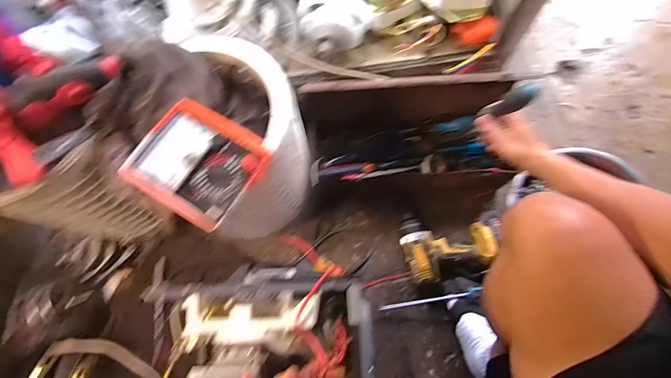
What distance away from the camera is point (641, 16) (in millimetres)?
1057

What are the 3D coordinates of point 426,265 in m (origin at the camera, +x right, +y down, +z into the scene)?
(0.197, 0.166, 0.728)

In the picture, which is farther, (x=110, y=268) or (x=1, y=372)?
(x=110, y=268)

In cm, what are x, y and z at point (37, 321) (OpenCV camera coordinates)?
(-55.6, 24.7, 63.2)

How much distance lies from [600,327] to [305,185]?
1.637 ft

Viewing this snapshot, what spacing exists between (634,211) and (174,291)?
0.56 metres

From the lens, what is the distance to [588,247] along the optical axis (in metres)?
0.36

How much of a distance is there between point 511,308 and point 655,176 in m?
0.76

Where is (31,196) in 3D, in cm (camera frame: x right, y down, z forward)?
(-47.0, 1.2, 52.4)

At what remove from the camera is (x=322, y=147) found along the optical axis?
0.78 meters

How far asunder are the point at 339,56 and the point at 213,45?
0.34 metres

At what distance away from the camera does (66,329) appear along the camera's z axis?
0.67 meters

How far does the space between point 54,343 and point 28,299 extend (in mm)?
101

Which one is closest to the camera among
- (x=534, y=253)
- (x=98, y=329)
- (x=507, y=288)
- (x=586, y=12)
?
(x=534, y=253)

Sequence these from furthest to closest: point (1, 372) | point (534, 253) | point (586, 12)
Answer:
point (586, 12)
point (1, 372)
point (534, 253)

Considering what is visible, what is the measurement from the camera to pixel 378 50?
30.91 inches

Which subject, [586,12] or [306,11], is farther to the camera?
[586,12]

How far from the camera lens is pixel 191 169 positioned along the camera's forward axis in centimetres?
45.0

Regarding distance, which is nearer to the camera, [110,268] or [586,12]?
[110,268]

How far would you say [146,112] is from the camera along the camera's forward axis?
50.8 cm

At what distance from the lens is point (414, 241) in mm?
755

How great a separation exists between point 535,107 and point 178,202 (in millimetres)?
902

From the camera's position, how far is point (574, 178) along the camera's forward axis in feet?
1.61
